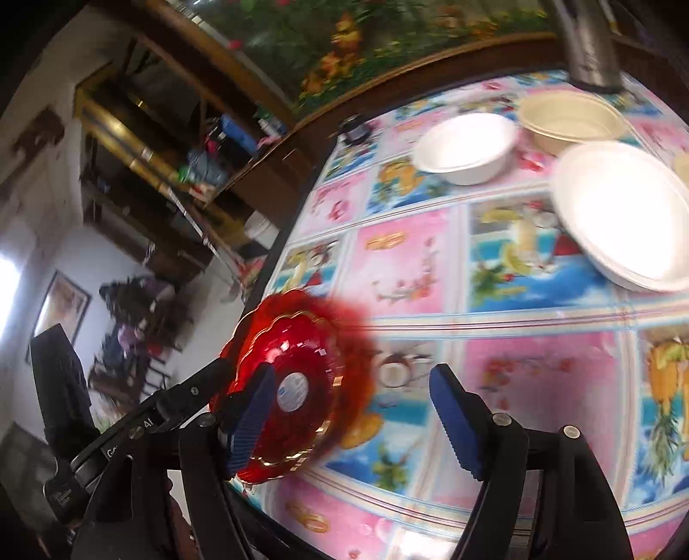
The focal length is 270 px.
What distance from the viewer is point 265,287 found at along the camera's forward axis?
1.351 feet

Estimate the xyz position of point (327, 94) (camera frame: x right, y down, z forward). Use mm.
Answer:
(-120, -1017, 1047)

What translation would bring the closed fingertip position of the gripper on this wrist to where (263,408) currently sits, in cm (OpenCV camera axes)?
(-3.7, 0.9, -3.2)

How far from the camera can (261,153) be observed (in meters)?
1.32

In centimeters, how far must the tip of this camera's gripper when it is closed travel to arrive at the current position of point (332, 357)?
8.8

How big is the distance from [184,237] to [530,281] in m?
4.03

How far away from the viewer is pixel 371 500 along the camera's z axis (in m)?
0.16

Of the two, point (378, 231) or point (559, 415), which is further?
point (378, 231)

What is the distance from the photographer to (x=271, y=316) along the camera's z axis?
29.8 cm

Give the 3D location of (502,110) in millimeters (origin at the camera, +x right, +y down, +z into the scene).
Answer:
(242, -298, 294)

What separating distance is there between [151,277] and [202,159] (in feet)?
11.14

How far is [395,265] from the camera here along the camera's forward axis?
273mm

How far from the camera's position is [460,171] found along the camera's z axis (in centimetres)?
22.7

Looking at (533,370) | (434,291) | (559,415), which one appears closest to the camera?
(559,415)

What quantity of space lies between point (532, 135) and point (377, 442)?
392 mm

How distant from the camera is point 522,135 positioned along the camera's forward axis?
9.75 inches

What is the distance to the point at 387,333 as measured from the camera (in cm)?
23.6

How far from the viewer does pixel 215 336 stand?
7.063ft

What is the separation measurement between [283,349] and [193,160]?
1.76 meters

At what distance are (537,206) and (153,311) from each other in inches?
124.88

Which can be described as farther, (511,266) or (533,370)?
(511,266)

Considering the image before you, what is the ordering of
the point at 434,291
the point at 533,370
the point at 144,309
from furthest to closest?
the point at 144,309 → the point at 434,291 → the point at 533,370

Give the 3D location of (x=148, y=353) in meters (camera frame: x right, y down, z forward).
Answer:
(-2.658, 0.743, 2.667)

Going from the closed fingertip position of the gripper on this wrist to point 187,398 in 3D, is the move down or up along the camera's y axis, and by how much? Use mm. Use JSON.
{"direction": "down", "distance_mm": 20}

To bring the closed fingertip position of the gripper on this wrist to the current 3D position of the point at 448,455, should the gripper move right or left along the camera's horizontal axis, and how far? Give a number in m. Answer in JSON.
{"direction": "right", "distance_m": 0.065}

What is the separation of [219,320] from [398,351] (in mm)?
2391

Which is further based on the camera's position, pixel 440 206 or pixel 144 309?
pixel 144 309
